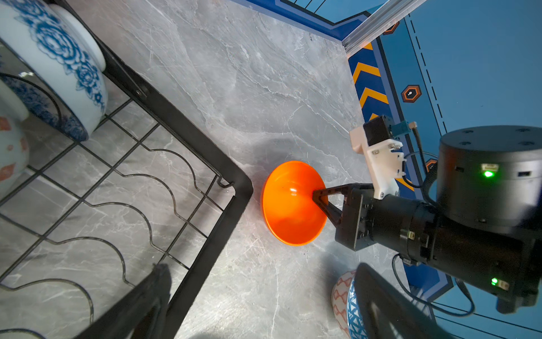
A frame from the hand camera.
The floral bowl @ 44,43 lies to the gripper's left.
Along where the gripper points, the separation between its tips and the floral bowl @ 44,43 is 7.3 cm.
In the gripper's frame, the floral bowl @ 44,43 sits relative to its pointing line, up or down, at 9.9 cm up.
